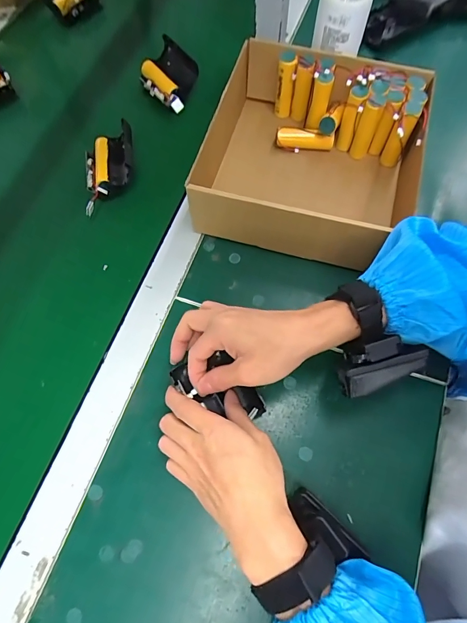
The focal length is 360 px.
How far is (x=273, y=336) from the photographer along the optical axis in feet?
0.949

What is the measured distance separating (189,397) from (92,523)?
143 millimetres

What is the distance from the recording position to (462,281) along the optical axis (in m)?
0.294

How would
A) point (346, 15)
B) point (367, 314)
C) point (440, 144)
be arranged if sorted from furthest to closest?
point (440, 144)
point (346, 15)
point (367, 314)

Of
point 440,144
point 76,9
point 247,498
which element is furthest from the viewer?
point 440,144

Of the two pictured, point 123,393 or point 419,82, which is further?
point 419,82

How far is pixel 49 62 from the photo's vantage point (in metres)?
0.739

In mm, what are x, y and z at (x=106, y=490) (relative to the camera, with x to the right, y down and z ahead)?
(-118, 167, 325)

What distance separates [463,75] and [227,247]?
516 millimetres

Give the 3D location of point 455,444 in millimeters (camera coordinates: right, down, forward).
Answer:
(190, 114, 305)

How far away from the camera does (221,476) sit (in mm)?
271

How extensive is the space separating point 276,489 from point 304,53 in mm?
482

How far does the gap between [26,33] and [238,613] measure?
929mm

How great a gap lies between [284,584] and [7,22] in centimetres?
88.0

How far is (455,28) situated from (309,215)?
0.492 meters

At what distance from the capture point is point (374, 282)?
30.4 cm

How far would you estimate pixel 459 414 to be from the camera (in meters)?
0.313

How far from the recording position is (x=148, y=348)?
384 millimetres

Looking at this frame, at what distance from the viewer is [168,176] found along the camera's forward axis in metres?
0.568

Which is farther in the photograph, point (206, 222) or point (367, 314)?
point (206, 222)

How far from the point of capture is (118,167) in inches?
18.32

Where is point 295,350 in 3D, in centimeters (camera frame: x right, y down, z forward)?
(4.9, 3.2, 28.9)

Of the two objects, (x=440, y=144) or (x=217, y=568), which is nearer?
(x=217, y=568)
